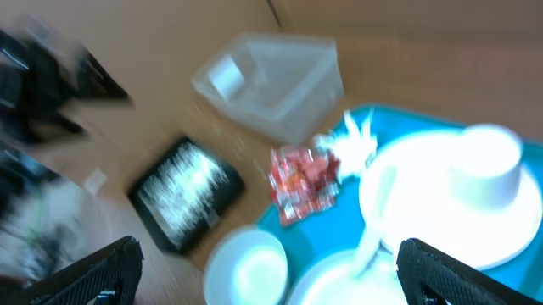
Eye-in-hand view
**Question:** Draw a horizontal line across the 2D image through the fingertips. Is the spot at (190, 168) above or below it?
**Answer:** Above

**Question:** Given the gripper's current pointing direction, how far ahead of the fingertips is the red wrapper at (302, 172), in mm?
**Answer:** 304 mm

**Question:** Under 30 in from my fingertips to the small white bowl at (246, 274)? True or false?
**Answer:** True

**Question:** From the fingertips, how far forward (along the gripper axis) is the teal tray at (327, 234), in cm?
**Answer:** 22.9 cm

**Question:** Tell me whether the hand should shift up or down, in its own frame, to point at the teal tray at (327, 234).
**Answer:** Down

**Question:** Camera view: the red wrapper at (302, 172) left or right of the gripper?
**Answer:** Right

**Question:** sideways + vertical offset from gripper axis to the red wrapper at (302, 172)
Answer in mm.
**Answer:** 50 mm to the right, 136 mm down

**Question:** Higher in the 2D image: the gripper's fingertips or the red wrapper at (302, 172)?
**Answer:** The red wrapper at (302, 172)

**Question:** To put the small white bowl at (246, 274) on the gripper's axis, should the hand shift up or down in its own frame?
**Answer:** Down

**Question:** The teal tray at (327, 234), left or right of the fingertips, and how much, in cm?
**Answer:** 7.9 cm to the right

